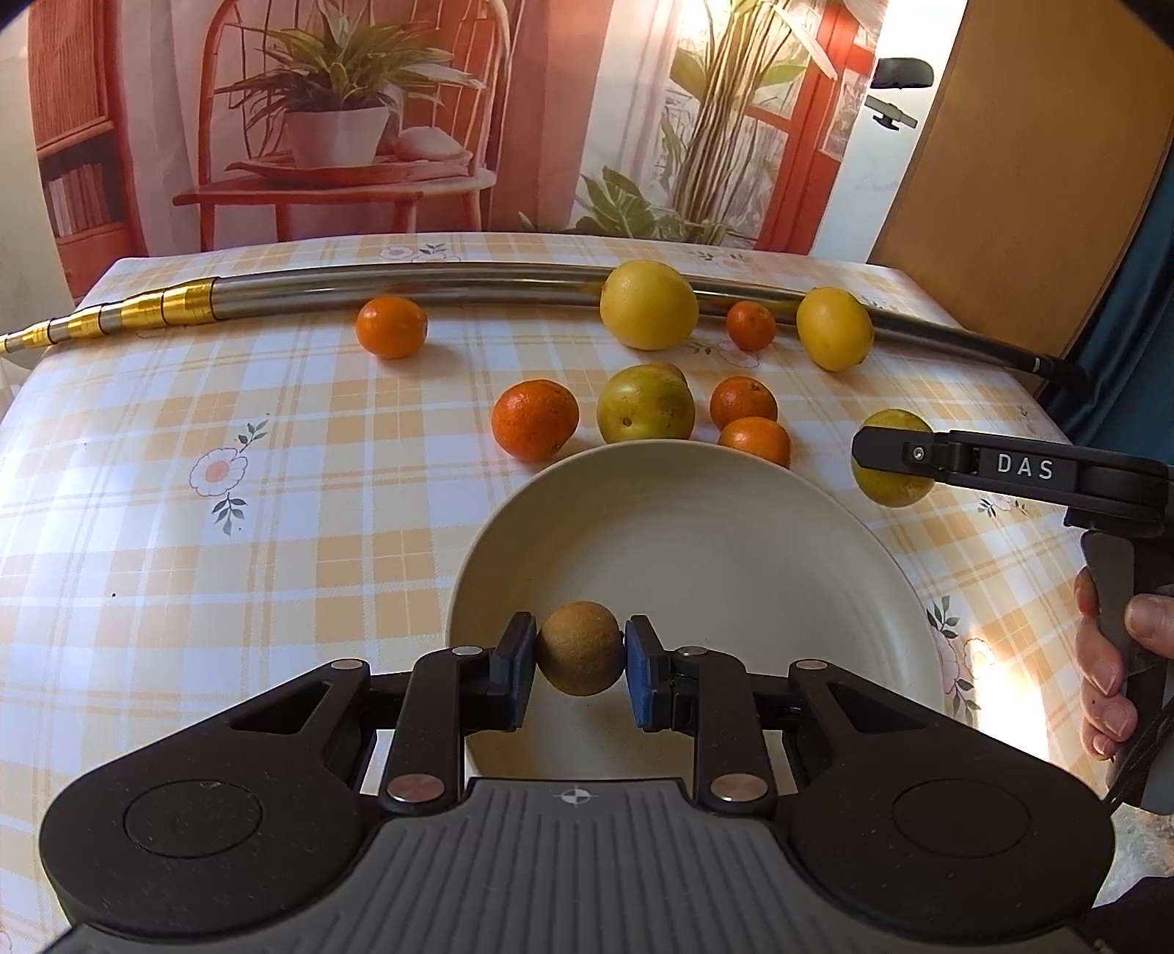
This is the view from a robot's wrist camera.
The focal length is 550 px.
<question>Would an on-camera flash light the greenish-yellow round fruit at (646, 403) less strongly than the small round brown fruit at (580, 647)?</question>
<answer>yes</answer>
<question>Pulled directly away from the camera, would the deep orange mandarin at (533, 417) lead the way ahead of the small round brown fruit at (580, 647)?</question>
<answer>yes</answer>
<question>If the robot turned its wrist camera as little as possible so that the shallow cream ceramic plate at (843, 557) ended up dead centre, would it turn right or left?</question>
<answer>right</answer>
